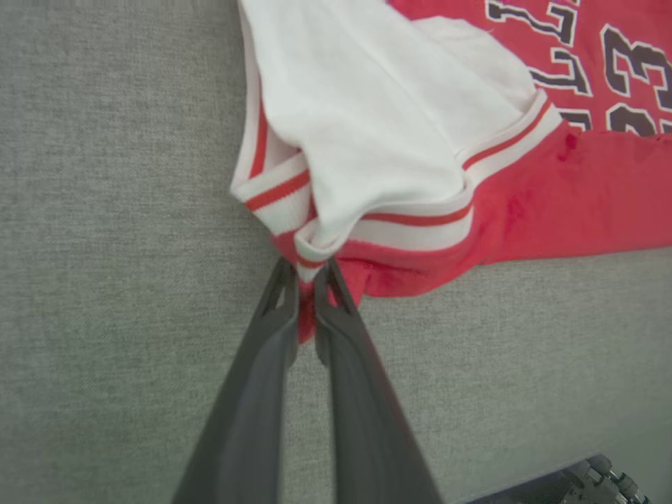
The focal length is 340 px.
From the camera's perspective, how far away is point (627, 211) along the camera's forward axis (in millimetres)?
198

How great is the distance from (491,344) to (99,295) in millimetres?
163

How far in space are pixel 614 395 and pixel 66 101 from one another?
0.966ft

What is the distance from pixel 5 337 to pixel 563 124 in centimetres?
23.5

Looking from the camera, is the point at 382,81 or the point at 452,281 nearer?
the point at 382,81

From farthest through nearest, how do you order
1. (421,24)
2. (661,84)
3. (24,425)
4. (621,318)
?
(661,84) > (621,318) > (421,24) > (24,425)

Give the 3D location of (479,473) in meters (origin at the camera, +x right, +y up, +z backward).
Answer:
(0.069, -0.107, -0.172)

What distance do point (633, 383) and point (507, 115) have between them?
0.17 metres

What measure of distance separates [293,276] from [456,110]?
0.10m

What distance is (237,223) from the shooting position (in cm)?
12.3

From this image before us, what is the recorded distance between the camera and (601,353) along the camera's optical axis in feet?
0.64

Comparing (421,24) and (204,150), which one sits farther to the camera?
(421,24)

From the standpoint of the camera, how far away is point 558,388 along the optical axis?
0.18 metres

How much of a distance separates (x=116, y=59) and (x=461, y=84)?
13.4cm

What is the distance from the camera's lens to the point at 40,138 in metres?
0.10

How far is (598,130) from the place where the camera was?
0.626ft

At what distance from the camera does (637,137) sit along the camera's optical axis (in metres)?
0.20

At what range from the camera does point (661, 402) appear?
22.1cm

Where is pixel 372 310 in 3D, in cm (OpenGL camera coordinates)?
(1.4, -2.4, -14.2)

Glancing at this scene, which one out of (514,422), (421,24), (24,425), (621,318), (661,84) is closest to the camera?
(24,425)

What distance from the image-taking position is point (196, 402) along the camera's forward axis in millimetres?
118

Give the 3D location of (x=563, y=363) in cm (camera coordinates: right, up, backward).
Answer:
(11.4, -5.6, -18.4)

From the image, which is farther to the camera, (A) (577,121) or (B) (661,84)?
(B) (661,84)
